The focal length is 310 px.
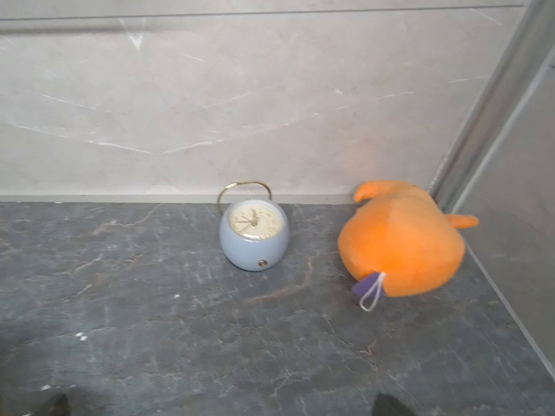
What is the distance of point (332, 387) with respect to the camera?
0.287m

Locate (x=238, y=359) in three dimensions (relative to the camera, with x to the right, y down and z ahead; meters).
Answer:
(-0.041, 0.142, 0.292)

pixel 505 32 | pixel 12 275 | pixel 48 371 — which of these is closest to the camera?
pixel 48 371

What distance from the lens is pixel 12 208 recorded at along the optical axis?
40.1cm

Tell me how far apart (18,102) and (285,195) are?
39.2 centimetres

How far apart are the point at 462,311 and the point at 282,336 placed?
20.6 cm

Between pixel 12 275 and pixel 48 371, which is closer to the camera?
pixel 48 371

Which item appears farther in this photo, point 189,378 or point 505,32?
point 505,32

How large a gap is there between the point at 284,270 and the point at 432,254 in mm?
155

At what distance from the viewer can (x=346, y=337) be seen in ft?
1.070

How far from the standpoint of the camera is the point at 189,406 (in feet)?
0.837

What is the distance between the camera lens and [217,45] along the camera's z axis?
0.361 metres

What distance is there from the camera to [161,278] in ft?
1.141

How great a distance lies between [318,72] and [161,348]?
343 millimetres

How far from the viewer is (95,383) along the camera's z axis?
0.255 metres

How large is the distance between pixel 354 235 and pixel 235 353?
0.171m

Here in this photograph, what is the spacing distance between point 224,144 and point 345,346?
28.5cm

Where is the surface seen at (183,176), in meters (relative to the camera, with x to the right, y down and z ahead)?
(-0.148, -0.044, 0.460)

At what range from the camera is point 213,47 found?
362 mm

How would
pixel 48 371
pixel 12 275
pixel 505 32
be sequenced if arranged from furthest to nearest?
pixel 505 32 > pixel 12 275 > pixel 48 371

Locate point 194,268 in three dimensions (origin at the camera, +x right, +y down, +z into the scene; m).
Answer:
(-0.105, 0.071, 0.364)

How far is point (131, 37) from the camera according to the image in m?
0.346
